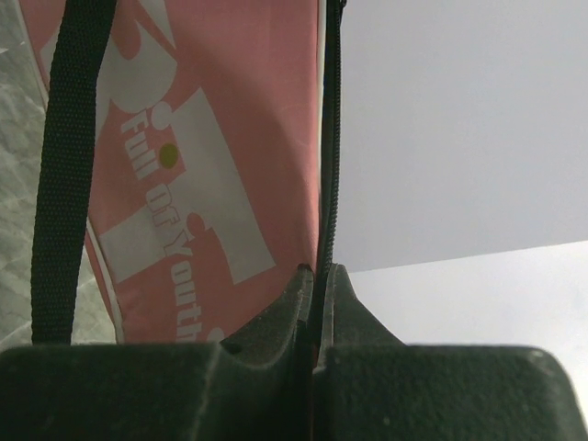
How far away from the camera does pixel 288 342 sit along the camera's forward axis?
7.4 centimetres

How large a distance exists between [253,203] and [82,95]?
0.084 metres

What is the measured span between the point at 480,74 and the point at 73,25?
0.637 m

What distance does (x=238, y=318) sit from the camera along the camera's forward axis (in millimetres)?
165

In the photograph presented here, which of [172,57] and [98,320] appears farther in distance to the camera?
[98,320]

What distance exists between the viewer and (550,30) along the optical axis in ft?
1.905

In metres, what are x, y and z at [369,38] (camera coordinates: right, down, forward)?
(0.122, -0.292, 0.626)

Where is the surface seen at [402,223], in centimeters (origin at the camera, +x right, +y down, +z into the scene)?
(23.5, 0.7, 83.9)

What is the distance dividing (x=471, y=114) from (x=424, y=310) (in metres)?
0.396

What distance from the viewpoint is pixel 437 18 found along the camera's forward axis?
1.965 feet

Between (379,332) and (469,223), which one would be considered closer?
(379,332)

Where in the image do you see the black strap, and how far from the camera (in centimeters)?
(64, 184), 16.6 centimeters

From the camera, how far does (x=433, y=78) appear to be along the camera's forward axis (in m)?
0.652

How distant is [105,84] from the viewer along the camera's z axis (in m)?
0.187

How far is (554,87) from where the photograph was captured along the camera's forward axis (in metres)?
0.631

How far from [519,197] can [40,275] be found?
83.1 cm

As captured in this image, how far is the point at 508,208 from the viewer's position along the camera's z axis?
0.789 meters
